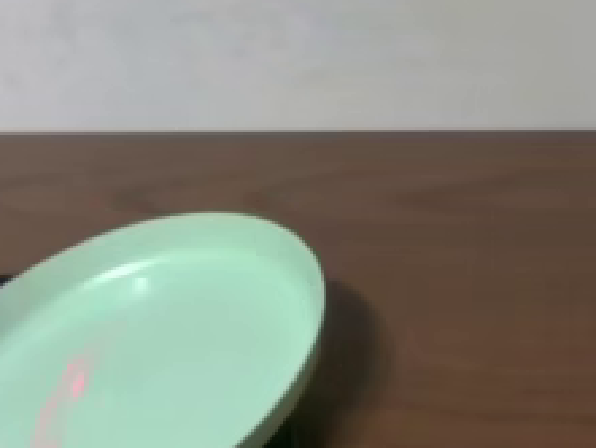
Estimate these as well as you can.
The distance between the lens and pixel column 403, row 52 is 24 inches.
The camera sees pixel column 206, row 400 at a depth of 15 inches.
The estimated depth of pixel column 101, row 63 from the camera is 27 inches.
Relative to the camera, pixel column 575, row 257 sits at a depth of 18 inches.
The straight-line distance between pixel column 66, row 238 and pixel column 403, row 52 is 10 inches.
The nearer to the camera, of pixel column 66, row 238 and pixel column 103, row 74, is pixel column 66, row 238.
